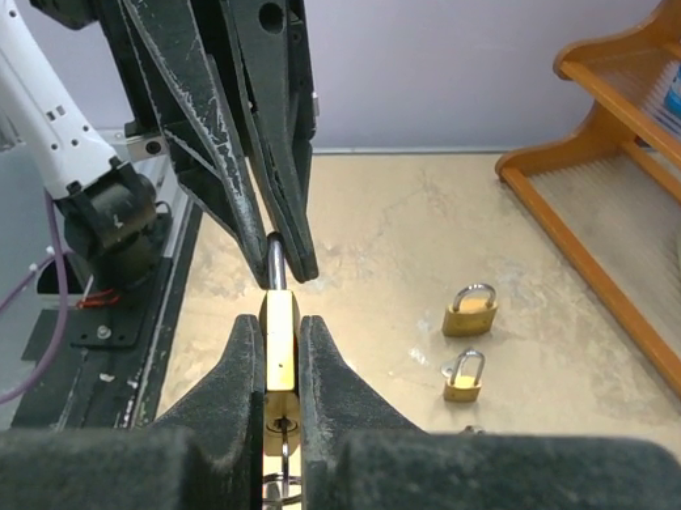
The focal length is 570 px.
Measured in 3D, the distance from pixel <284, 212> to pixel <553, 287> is 518 millimeters.
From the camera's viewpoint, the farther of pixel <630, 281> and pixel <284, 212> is pixel <630, 281>.
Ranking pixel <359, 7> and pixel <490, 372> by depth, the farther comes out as pixel <359, 7>.
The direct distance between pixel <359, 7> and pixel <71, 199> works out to 425 millimeters.
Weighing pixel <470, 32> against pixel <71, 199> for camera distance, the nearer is pixel <71, 199>.
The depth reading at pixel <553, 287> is 629 millimeters.
